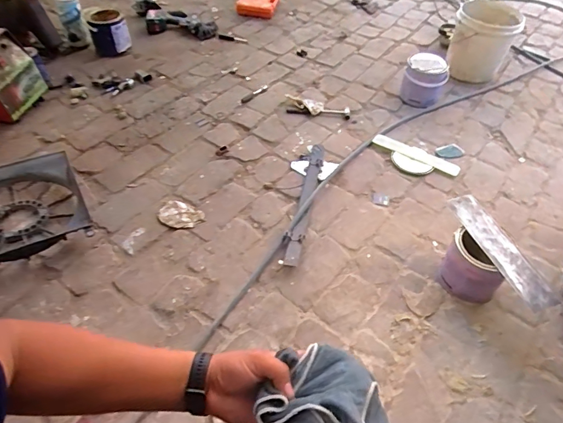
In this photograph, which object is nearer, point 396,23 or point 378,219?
point 378,219

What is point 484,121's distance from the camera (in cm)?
167.2

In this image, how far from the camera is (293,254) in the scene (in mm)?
1159

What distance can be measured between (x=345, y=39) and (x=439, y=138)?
30.48 inches

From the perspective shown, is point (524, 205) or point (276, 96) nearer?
point (524, 205)

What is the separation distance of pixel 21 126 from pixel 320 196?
3.649ft

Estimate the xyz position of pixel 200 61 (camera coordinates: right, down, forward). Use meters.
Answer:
(-0.356, -0.657, 1.865)

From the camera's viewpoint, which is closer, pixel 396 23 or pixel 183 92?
pixel 183 92

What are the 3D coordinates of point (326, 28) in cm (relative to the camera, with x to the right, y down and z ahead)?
(22.5, -91.0, 212.0)

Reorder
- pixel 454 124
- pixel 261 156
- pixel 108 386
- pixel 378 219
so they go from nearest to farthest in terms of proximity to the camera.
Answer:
pixel 108 386 → pixel 378 219 → pixel 261 156 → pixel 454 124

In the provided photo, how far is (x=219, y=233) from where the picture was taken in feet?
4.109

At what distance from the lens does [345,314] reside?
3.578 feet

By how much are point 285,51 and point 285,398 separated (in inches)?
70.54

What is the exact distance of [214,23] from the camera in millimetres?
2119

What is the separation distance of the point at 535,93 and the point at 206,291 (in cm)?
162.0

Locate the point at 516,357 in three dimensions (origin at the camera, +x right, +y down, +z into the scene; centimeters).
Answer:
(56.8, 35.3, 103.2)

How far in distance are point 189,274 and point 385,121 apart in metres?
0.966

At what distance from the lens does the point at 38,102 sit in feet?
5.399

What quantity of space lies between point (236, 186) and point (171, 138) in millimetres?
359

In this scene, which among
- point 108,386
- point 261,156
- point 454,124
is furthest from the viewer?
point 454,124

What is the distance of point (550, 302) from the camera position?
38.28 inches

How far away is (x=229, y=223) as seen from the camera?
1276 mm

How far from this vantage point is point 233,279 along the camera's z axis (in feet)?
3.732
